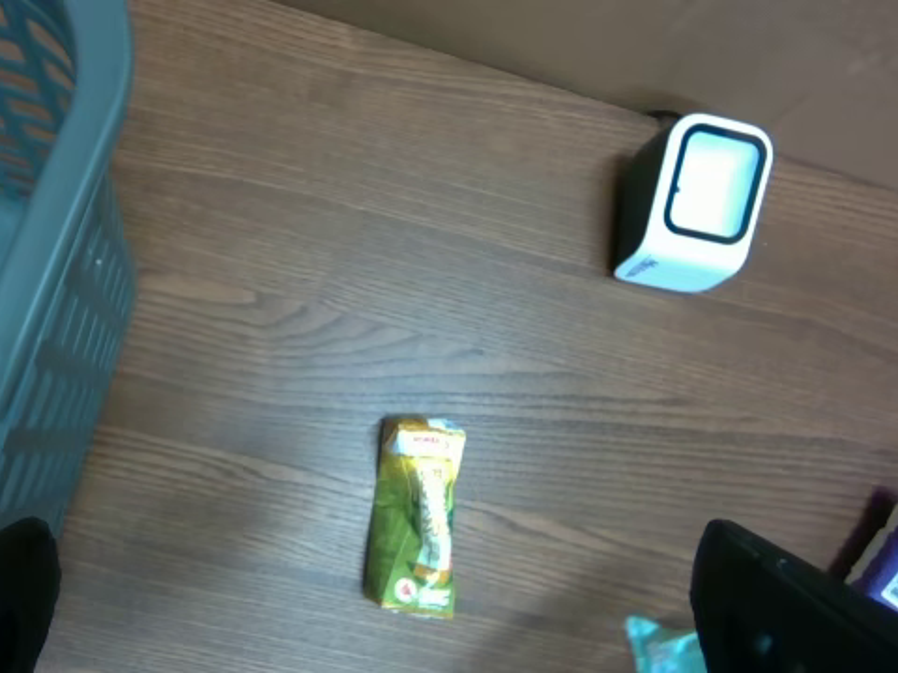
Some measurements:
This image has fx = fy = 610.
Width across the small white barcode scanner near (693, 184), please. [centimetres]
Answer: 11
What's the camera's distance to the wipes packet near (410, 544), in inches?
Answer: 17
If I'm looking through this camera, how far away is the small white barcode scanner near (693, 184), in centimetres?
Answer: 47
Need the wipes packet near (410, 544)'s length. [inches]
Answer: 5
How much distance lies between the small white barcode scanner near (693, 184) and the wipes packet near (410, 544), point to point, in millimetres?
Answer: 346
